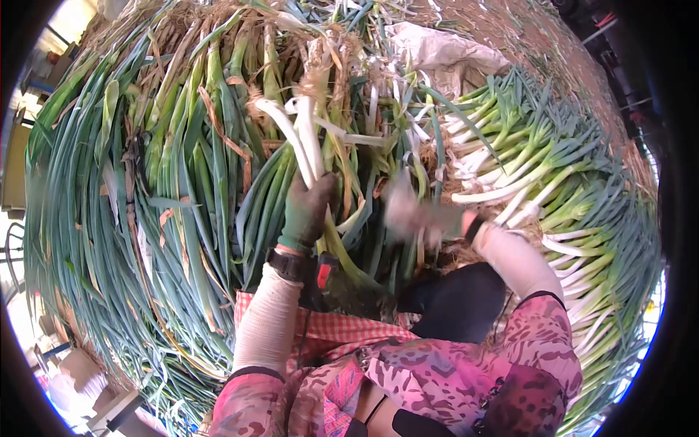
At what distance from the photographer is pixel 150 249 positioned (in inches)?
14.57

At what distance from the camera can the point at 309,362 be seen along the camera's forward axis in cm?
34.1

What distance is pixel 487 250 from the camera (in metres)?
0.330

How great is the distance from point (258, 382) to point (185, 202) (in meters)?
0.335

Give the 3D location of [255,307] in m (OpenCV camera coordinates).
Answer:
(-0.113, 0.138, 0.282)

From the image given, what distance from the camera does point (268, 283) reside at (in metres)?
0.290

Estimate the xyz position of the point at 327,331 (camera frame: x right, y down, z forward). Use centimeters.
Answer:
(-1.3, 21.9, 36.0)

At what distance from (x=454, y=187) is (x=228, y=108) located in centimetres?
63.3

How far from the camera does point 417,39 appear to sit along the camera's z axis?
733 mm

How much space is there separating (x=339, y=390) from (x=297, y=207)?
0.243m

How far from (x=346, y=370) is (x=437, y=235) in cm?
35.1

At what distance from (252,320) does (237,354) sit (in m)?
0.066

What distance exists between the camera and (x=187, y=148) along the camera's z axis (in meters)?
0.347

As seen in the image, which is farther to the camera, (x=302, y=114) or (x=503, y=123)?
(x=503, y=123)

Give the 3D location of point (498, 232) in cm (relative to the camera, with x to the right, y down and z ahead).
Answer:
(28.7, 4.0, 31.2)

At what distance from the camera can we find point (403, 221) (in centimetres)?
47.7

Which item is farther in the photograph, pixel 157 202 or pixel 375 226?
pixel 375 226

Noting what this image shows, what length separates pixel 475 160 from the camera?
62.2 cm

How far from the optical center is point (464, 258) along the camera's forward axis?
21.92 inches

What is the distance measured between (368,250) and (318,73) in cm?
47.4
